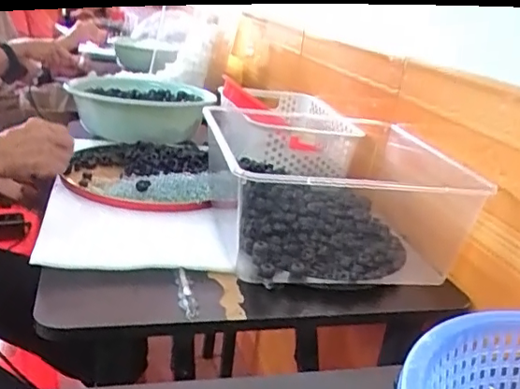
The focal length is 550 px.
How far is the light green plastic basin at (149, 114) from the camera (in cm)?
105.1
